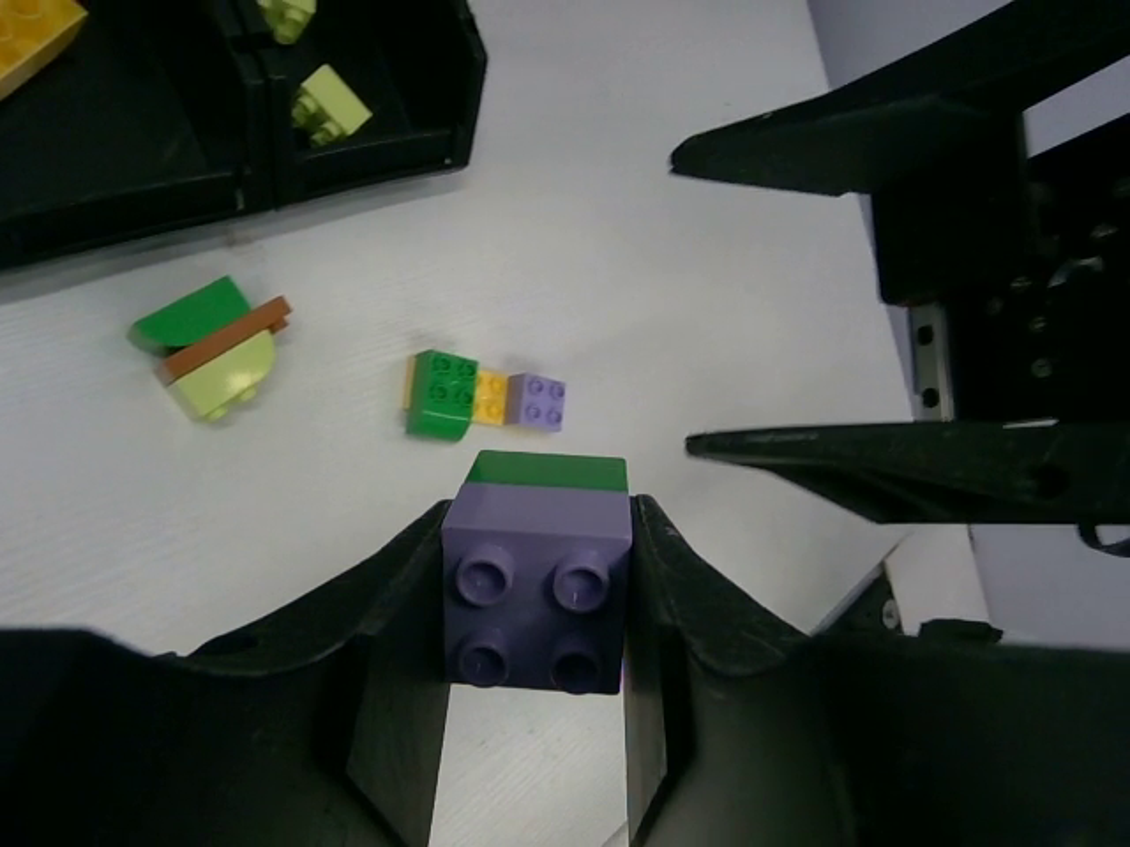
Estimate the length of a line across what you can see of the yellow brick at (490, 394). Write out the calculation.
Physical size ≈ 3.1 cm
Endpoints: (488, 424), (492, 373)
Size in pixels = √((492 - 488)² + (424 - 373)²) = 51 px
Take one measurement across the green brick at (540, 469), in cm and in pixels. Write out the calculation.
Physical size ≈ 3.0 cm
Endpoints: (474, 465), (626, 475)
Size in pixels = √((626 - 474)² + (475 - 465)²) = 152 px
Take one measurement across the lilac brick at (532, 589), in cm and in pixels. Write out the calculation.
Physical size ≈ 3.5 cm
Endpoints: (526, 687), (539, 487)
Size in pixels = √((539 - 526)² + (687 - 487)²) = 200 px
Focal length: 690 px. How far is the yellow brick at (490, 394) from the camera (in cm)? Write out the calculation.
Distance from the camera = focal length · physical size / size in pixels = 690 · 3.1 / 51 = 41.9 cm
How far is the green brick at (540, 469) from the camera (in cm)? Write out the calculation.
Distance from the camera = focal length · physical size / size in pixels = 690 · 3.0 / 152 = 13.6 cm
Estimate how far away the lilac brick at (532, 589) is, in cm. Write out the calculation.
Distance from the camera = focal length · physical size / size in pixels = 690 · 3.5 / 200 = 12.1 cm
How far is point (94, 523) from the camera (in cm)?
30.6
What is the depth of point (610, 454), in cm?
48.9
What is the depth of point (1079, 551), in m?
0.750
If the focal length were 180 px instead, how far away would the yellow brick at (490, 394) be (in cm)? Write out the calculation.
Distance from the camera = focal length · physical size / size in pixels = 180 · 3.1 / 51 = 10.9 cm
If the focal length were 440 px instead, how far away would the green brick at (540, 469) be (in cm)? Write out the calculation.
Distance from the camera = focal length · physical size / size in pixels = 440 · 3.0 / 152 = 8.7 cm
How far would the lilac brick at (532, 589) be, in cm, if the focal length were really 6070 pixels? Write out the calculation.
Distance from the camera = focal length · physical size / size in pixels = 6070 · 3.5 / 200 = 106.2 cm
